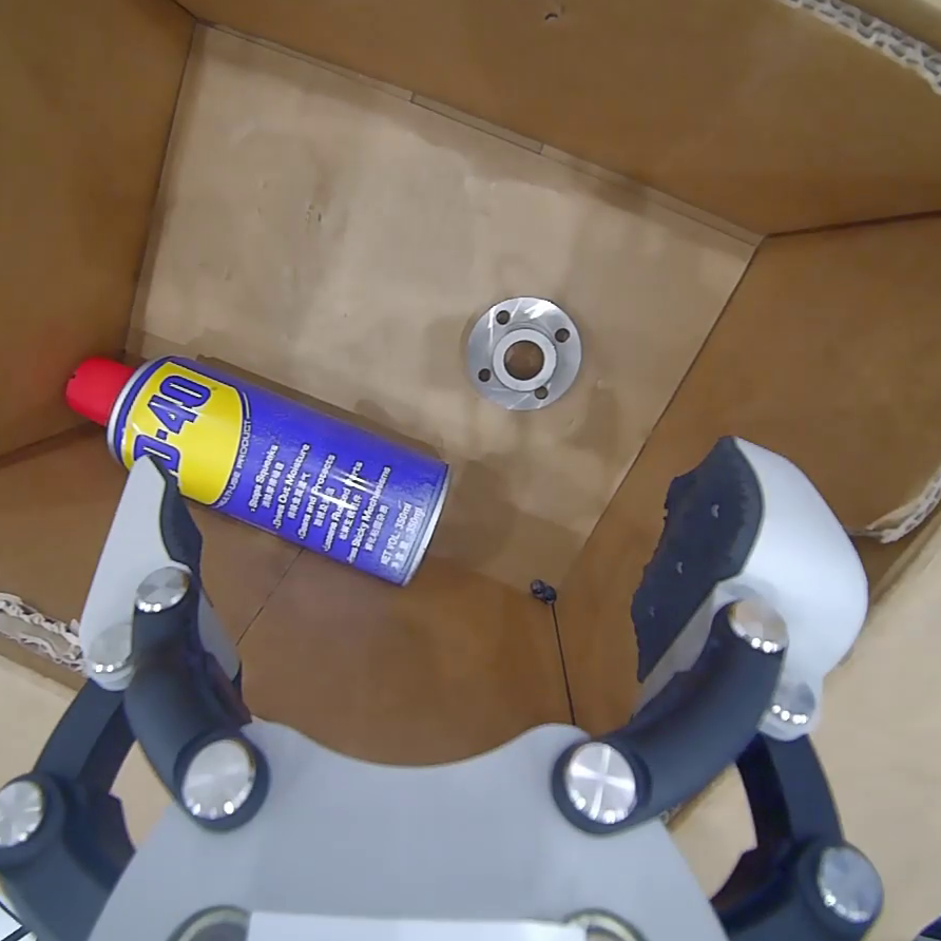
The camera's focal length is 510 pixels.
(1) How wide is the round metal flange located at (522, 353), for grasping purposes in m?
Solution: 0.057 m
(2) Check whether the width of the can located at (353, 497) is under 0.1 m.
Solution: Yep
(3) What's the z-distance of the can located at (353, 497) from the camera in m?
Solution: 0.226 m
